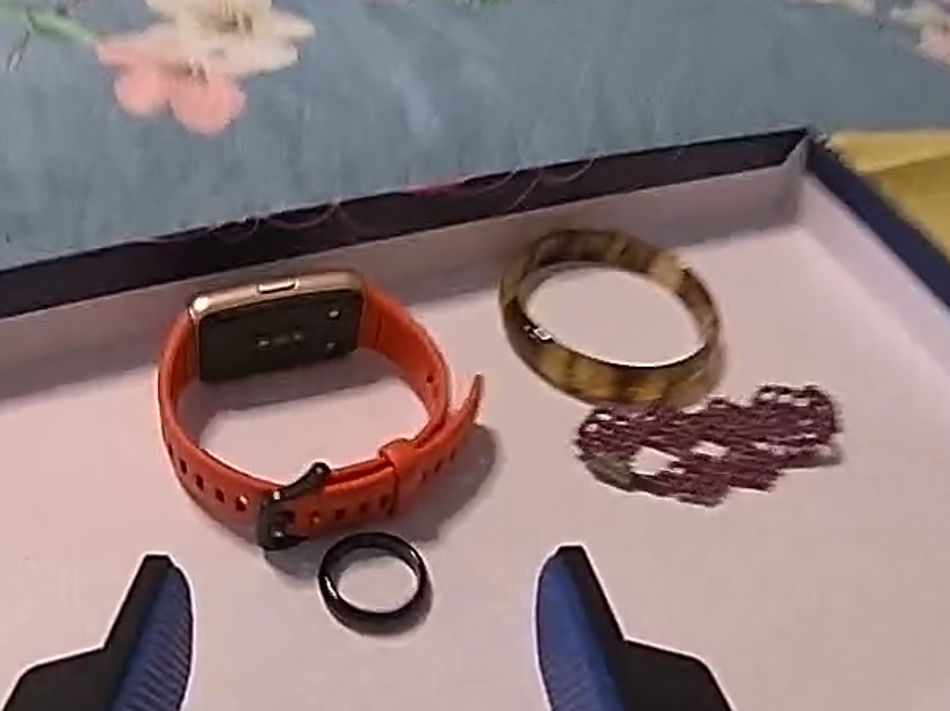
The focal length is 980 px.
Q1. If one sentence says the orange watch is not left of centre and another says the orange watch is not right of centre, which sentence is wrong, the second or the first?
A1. the first

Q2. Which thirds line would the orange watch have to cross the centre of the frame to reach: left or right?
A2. right

